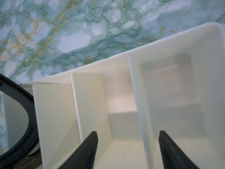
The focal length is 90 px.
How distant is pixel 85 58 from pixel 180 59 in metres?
0.17

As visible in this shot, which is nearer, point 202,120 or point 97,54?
point 202,120

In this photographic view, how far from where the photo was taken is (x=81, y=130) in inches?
5.00

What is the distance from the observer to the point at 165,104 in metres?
0.13

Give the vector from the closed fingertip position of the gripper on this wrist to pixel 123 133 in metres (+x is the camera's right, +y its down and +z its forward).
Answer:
(0.005, 0.029, 0.067)

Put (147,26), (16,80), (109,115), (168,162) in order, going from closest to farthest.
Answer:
(168,162), (147,26), (109,115), (16,80)

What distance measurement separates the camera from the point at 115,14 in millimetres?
168

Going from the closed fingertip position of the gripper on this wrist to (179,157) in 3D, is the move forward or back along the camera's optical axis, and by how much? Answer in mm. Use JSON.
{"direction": "back", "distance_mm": 37}

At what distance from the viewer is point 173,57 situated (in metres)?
0.13

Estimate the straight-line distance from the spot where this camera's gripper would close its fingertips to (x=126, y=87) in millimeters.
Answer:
78

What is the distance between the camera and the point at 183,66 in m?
0.12

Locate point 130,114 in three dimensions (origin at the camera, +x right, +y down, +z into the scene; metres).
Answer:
(0.032, 0.046, 0.156)

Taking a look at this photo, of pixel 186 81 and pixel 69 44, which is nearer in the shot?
pixel 186 81

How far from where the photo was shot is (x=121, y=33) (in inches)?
6.42

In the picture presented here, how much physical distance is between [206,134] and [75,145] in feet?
0.66

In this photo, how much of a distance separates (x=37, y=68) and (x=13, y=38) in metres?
0.12

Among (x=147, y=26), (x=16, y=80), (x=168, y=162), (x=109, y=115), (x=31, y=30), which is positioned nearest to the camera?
(x=168, y=162)

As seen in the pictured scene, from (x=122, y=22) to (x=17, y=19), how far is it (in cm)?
29.6

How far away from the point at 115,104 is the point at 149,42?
0.364ft

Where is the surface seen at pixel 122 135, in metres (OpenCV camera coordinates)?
(0.018, 0.081, 0.163)

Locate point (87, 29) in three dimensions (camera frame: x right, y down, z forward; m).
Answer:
(-0.048, -0.101, 0.192)

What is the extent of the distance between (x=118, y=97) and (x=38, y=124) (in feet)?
0.40

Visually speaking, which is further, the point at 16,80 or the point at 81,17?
the point at 16,80

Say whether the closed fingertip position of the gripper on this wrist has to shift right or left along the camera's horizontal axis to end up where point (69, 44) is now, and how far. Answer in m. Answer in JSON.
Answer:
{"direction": "left", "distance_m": 0.102}

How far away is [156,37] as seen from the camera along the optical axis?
0.14 m

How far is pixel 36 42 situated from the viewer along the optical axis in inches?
9.99

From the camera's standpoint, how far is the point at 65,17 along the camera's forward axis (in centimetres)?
21.6
